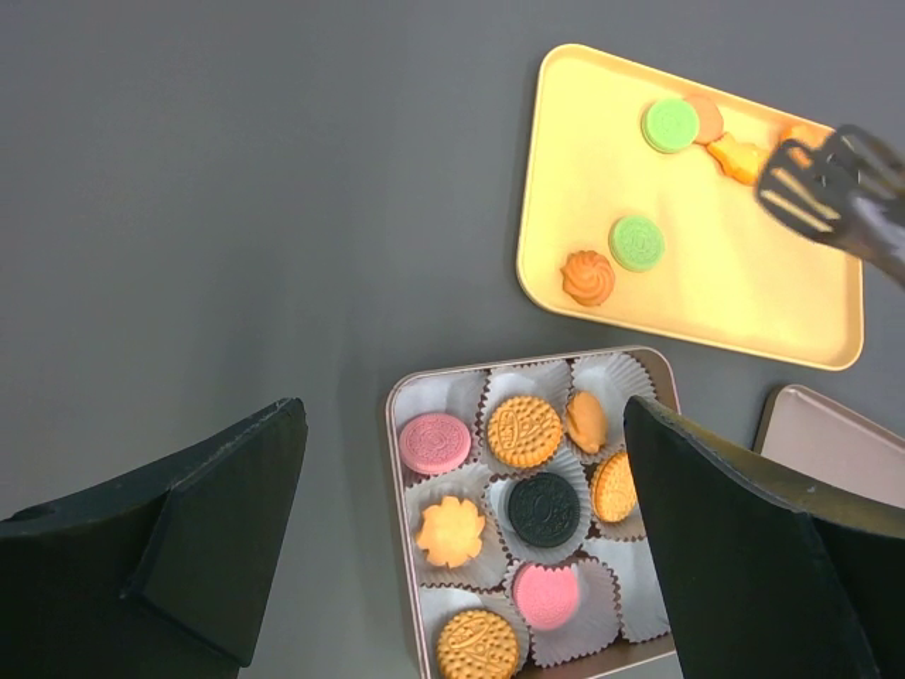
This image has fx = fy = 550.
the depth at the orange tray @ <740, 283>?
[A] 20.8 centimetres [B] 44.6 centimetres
B

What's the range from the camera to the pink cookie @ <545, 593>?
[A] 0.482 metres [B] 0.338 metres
B

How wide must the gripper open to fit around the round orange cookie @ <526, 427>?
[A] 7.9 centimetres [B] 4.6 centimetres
B

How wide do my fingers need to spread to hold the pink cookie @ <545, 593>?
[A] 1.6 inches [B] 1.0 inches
A

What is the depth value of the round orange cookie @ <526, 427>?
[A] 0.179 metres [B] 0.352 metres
B

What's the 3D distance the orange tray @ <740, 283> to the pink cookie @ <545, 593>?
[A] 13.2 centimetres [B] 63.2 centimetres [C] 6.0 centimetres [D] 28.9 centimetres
D

